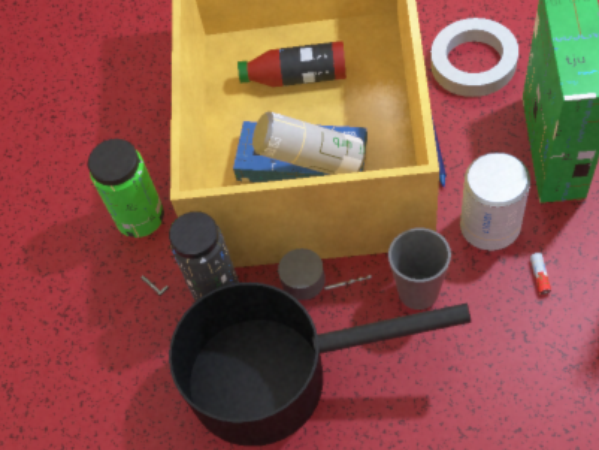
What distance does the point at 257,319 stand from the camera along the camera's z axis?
115.5cm

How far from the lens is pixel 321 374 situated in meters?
1.08

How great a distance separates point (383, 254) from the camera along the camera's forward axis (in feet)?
3.90

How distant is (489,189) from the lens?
109.4 centimetres

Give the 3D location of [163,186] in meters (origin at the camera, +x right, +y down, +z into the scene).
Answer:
(-0.185, -0.053, 1.280)

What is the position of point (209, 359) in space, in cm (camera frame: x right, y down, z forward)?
(-11.0, 16.4, 113.6)

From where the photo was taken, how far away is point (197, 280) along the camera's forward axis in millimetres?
1094

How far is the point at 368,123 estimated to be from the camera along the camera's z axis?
1.29 metres

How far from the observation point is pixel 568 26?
107.9 centimetres

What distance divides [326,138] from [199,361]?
1.026ft

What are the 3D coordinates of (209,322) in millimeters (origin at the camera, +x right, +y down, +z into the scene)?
(-108, 117, 1122)

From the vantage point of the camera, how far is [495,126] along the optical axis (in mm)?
1271

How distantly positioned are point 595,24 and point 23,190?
30.11 inches

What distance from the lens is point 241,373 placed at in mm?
1123
